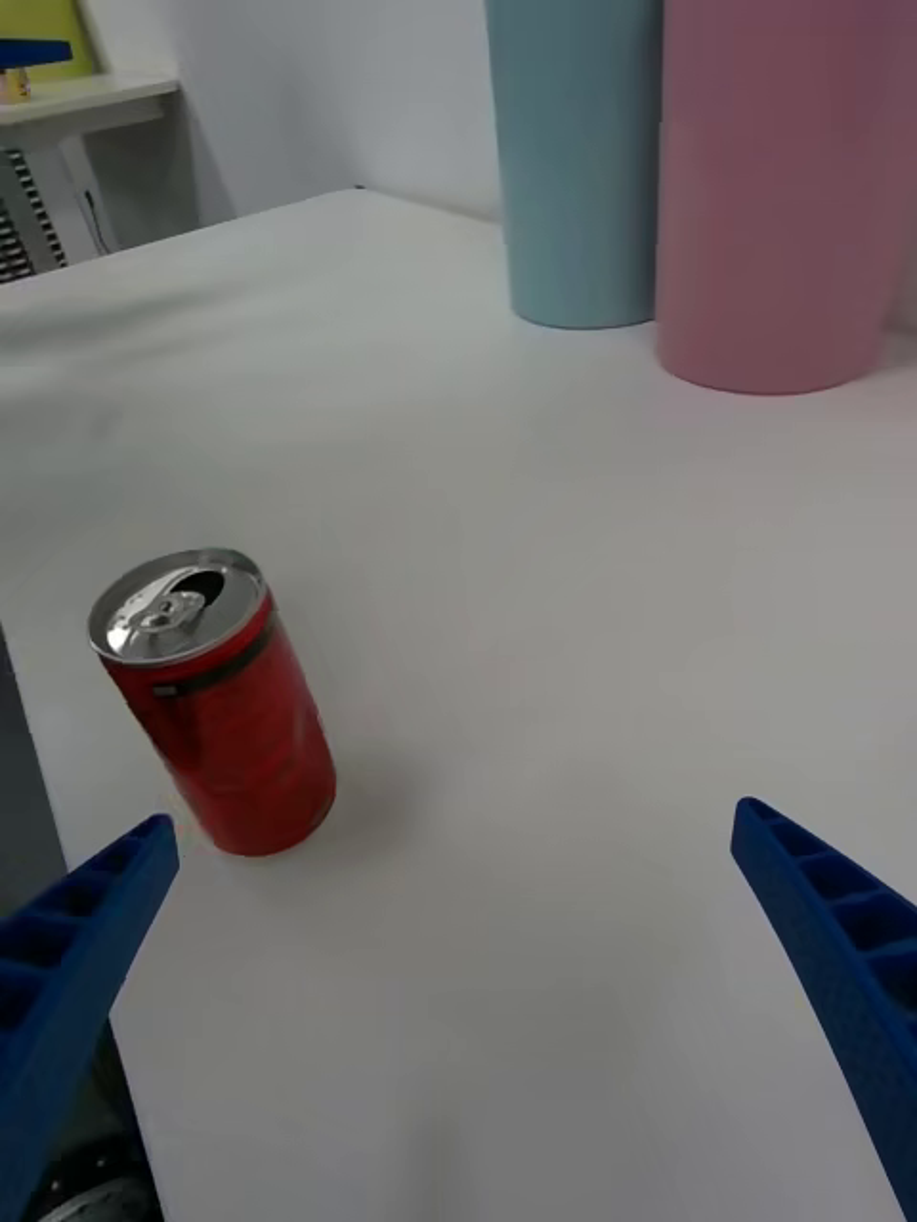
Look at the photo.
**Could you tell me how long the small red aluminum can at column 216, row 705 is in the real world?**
around 0.108 m

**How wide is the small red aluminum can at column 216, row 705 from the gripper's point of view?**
Looks like 0.051 m.

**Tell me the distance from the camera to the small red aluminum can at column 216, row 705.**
That's 0.215 m.

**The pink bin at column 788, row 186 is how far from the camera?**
Looks like 0.402 m.

